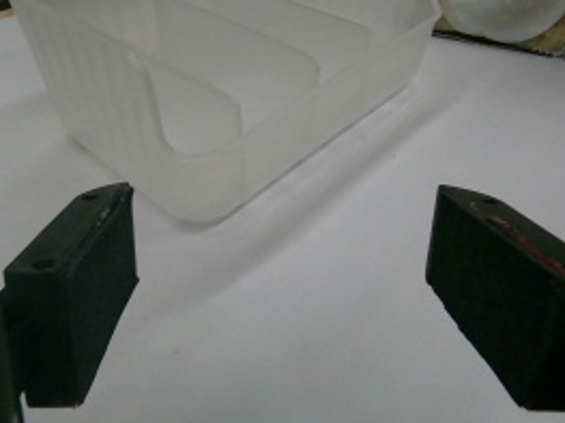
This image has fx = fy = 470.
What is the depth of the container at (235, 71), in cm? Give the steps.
Real size ≈ 22.6 cm
Edges: (44, 77), (411, 77)
Size in the image = 411 - 44 = 367 px
Distance = focal length · real size / size in the image = 470 · 22.6 / 367 = 28.9 cm
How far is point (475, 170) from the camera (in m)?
0.261
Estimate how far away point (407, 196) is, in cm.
24.4
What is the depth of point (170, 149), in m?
0.187
